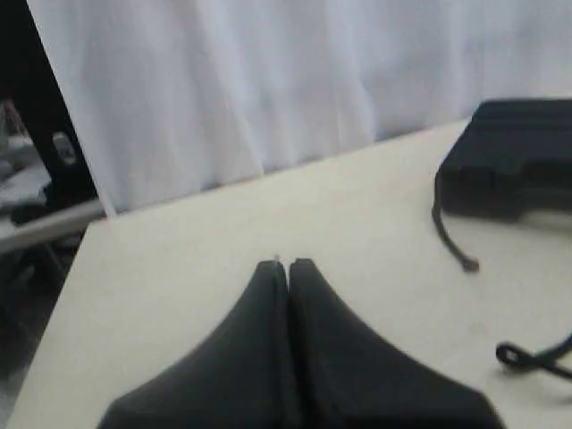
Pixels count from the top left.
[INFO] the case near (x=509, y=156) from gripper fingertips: 403 millimeters
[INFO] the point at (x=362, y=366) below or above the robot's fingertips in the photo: below
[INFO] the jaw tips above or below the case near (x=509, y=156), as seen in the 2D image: below
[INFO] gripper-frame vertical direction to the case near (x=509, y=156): down
